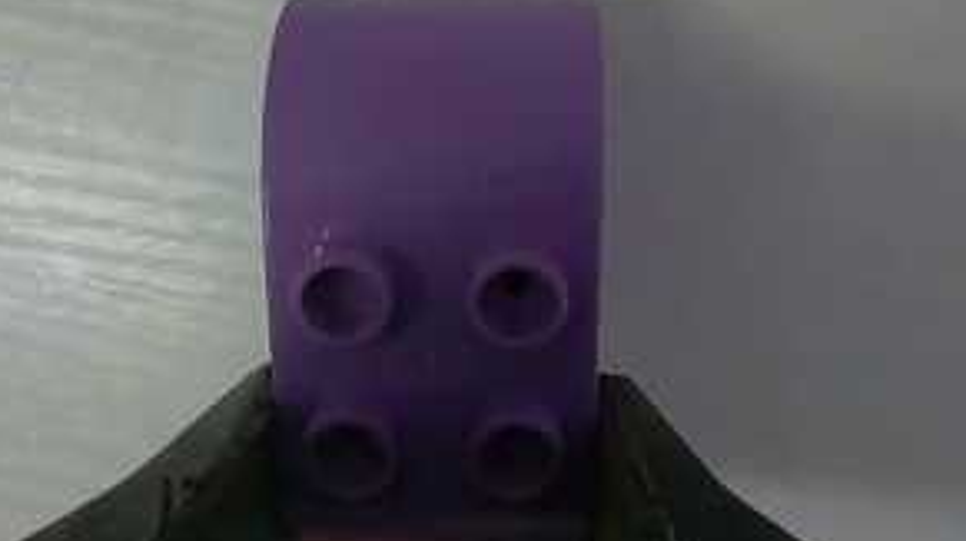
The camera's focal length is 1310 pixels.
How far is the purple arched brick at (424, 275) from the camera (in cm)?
12.2
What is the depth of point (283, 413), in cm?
12.8
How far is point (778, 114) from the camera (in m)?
0.154
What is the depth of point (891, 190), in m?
0.156
